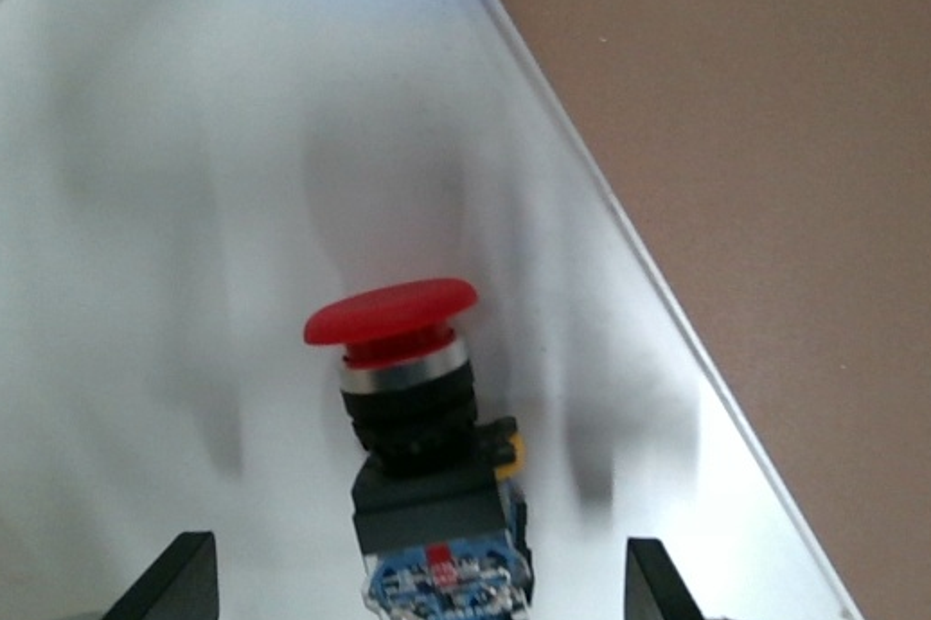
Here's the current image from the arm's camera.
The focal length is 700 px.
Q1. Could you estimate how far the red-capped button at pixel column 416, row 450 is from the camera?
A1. 150 mm

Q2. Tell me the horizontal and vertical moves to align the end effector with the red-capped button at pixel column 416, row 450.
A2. 2 mm left and 29 mm up

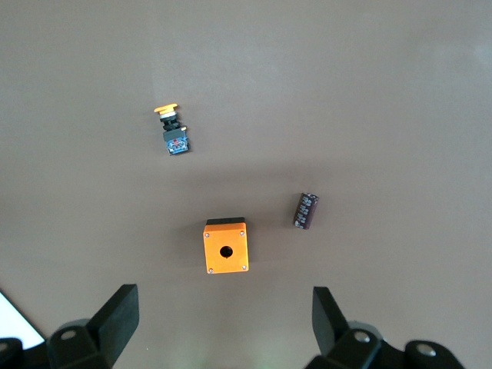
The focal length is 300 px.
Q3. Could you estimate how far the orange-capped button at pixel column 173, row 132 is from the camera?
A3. 487 mm

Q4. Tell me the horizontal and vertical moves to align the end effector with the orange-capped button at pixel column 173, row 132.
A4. 108 mm left and 108 mm up

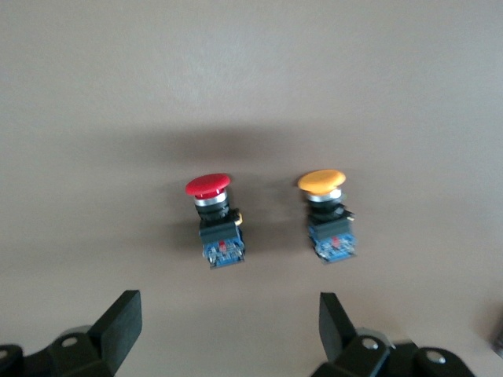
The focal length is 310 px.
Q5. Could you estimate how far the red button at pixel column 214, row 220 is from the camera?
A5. 264 mm

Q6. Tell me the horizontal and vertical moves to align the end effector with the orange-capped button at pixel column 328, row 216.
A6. 78 mm right and 24 mm up

